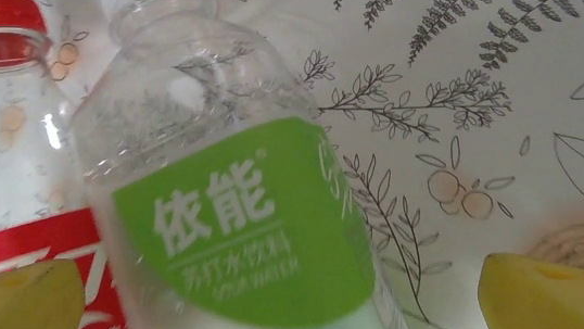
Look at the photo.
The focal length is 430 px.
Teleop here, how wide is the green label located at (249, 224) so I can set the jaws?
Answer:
1.7 inches
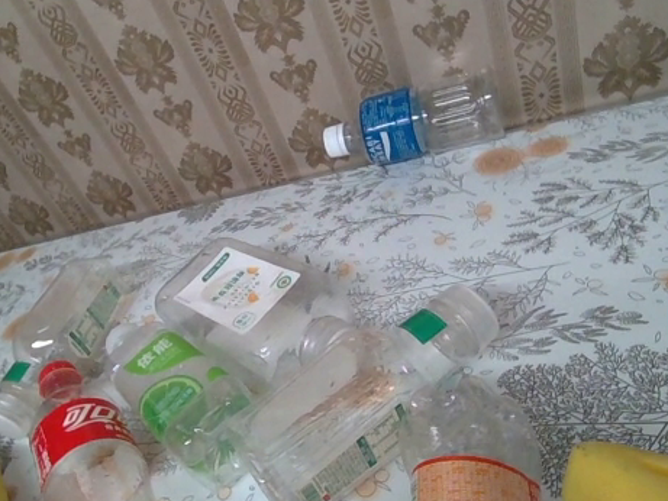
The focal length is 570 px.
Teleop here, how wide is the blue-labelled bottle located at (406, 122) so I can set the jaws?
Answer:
2.4 inches
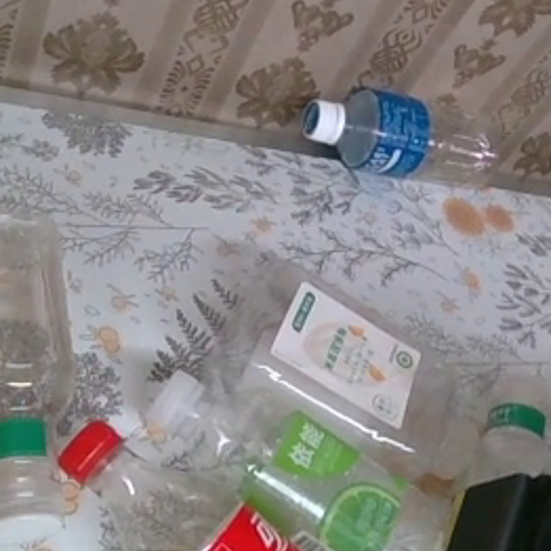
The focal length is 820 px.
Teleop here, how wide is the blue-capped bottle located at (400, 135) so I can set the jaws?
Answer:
2.4 inches
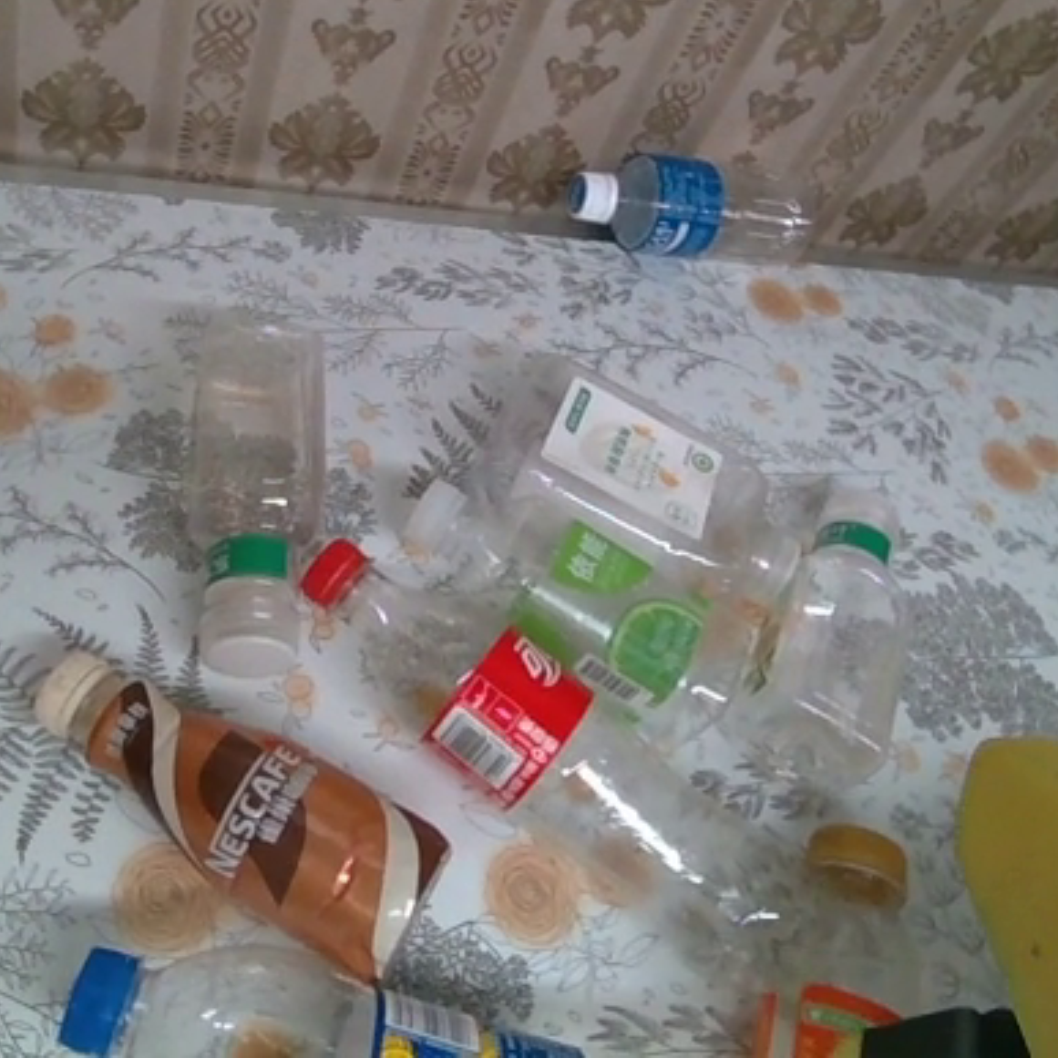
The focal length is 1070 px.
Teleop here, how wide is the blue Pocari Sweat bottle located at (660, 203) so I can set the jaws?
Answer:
2.4 inches
